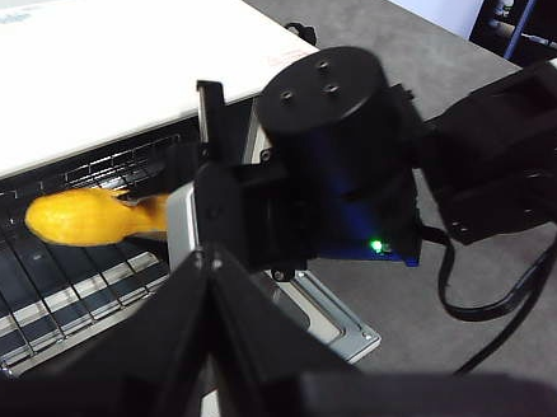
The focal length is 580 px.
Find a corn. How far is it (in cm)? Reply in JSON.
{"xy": [85, 216], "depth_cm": 37.4}
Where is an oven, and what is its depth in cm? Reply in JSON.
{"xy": [47, 71], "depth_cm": 42.5}
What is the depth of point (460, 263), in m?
0.596
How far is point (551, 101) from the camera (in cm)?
25.3
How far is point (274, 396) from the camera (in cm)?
6.4
